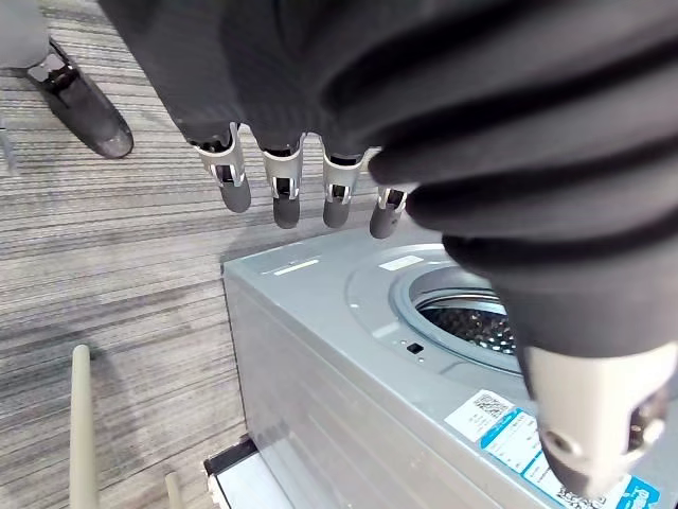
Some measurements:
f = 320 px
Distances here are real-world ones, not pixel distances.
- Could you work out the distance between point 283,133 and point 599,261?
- 0.071 meters
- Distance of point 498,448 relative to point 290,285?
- 0.338 meters
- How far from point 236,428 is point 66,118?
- 0.711 meters
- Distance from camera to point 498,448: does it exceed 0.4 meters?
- No
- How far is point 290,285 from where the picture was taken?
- 0.491 meters
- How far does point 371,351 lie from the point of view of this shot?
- 0.345 meters
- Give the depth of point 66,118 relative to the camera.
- 0.438 meters
